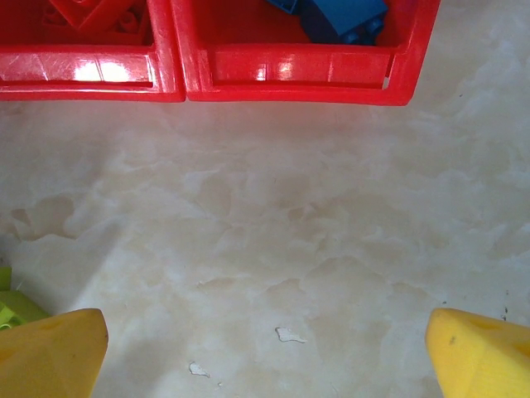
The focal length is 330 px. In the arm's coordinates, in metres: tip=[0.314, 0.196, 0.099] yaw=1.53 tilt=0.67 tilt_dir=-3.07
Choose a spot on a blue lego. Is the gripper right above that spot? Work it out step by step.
Blue lego: pixel (340, 16)
Going straight down, the gripper lands at: (279, 300)
Error right in the image ~ 0.037 m
Error up in the image ~ 0.152 m
Image right, in the arm's axes = (cos(yaw), sin(yaw)) = (cos(1.53), sin(1.53)) = (0.041, 0.999)
Image up, in the arm's axes = (-sin(yaw), cos(yaw)) = (-0.999, 0.041)
Move = error right * image right + error up * image up = 0.037 * (0.041, 0.999) + 0.152 * (-0.999, 0.041) = (-0.150, 0.043) m
New position = tip + move = (0.314, 0.196) + (-0.150, 0.043) = (0.164, 0.239) m
Distance to move = sqrt((-0.150)**2 + 0.043**2) = 0.156 m
Lined up (within 0.02 m)? 0.156 >= 0.02, so no
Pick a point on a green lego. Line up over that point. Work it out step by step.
Green lego: pixel (12, 308)
Going straight down, the gripper lands at: (279, 300)
Error right in the image ~ -0.140 m
Error up in the image ~ -0.004 m
Image right, in the arm's axes = (cos(yaw), sin(yaw)) = (cos(1.53), sin(1.53)) = (0.041, 0.999)
Image up, in the arm's axes = (-sin(yaw), cos(yaw)) = (-0.999, 0.041)
Move = error right * image right + error up * image up = -0.140 * (0.041, 0.999) + (-0.004) * (-0.999, 0.041) = (-0.002, -0.140) m
New position = tip + move = (0.314, 0.196) + (-0.002, -0.140) = (0.312, 0.056) m
Distance to move = sqrt((-0.002)**2 + (-0.140)**2) = 0.140 m
Lined up before the move (within 0.02 m)? 0.140 >= 0.02, so no
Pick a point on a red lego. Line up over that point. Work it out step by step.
Red lego: pixel (92, 12)
Going straight down, the gripper lands at: (279, 300)
Error right in the image ~ -0.097 m
Error up in the image ~ 0.152 m
Image right, in the arm's axes = (cos(yaw), sin(yaw)) = (cos(1.53), sin(1.53)) = (0.041, 0.999)
Image up, in the arm's axes = (-sin(yaw), cos(yaw)) = (-0.999, 0.041)
Move = error right * image right + error up * image up = -0.097 * (0.041, 0.999) + 0.152 * (-0.999, 0.041) = (-0.156, -0.091) m
New position = tip + move = (0.314, 0.196) + (-0.156, -0.091) = (0.158, 0.105) m
Distance to move = sqrt((-0.156)**2 + (-0.091)**2) = 0.181 m
Lined up before the move (within 0.02 m)? 0.181 >= 0.02, so no
